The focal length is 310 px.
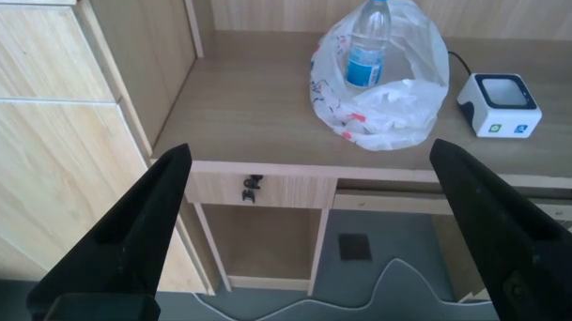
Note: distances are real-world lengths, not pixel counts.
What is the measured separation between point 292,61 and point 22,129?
0.51 m

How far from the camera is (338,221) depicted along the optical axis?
3.867 ft

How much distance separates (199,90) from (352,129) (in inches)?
12.46

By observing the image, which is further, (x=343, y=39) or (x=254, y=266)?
(x=254, y=266)

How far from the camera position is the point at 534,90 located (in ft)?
2.21

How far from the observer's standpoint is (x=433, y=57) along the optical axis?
1.830 feet

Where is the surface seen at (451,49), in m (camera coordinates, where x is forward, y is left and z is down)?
(0.763, -0.397, -0.265)

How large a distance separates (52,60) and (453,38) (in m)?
0.84

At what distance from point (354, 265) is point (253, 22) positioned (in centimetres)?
83.3

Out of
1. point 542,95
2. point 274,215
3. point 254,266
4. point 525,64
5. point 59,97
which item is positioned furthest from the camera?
point 274,215

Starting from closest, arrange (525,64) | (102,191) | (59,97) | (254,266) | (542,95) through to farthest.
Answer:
(59,97) < (102,191) < (542,95) < (525,64) < (254,266)

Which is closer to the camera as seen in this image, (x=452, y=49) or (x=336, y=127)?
(x=336, y=127)

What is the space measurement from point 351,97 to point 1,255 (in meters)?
0.95

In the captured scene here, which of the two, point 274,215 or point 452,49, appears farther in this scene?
point 274,215

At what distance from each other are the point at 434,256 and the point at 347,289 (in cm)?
34.7

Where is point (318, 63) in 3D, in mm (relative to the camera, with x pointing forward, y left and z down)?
(563, -59, -171)

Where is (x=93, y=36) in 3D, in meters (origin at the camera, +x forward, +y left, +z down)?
(0.380, 0.233, -0.151)

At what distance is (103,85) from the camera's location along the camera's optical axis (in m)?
0.41

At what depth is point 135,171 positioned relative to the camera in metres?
0.54

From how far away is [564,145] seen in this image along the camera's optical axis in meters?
0.56

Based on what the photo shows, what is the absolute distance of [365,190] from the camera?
589 mm

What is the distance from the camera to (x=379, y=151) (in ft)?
1.73

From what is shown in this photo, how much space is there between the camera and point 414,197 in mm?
575
